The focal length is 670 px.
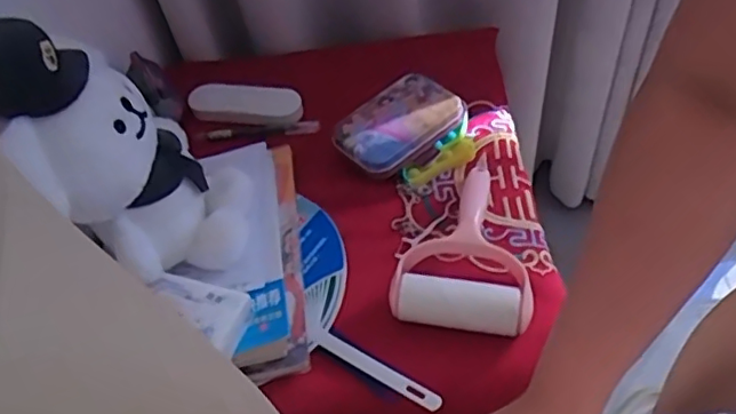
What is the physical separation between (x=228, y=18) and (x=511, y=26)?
15.22 inches

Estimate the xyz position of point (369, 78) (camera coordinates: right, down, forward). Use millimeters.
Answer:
(2, -158, 824)

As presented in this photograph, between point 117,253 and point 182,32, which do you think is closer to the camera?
point 117,253

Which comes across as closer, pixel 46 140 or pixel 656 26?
pixel 46 140

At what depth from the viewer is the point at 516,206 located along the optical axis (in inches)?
26.58

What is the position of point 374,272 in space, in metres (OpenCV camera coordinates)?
(0.006, 0.062, 0.631)

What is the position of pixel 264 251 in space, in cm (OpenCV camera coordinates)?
(-9.7, 4.1, 62.7)

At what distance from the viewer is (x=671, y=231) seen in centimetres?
38.2

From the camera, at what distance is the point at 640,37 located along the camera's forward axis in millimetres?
950

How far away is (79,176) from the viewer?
1.583ft

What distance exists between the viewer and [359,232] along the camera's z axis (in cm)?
66.6

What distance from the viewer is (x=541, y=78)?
3.161ft

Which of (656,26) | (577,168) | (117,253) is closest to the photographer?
(117,253)

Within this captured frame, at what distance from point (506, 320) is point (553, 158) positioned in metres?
0.67

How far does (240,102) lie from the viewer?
775 millimetres

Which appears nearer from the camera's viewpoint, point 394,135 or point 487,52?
point 394,135

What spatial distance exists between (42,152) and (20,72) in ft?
0.19

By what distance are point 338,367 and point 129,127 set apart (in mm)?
258

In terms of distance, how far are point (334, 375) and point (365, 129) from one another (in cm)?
25.9

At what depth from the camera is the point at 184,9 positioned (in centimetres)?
85.5

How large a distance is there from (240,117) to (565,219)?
0.69 metres

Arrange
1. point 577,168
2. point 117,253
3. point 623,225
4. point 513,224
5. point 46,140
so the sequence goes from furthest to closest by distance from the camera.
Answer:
point 577,168 > point 513,224 > point 117,253 > point 46,140 > point 623,225

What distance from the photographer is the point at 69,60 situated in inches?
19.34
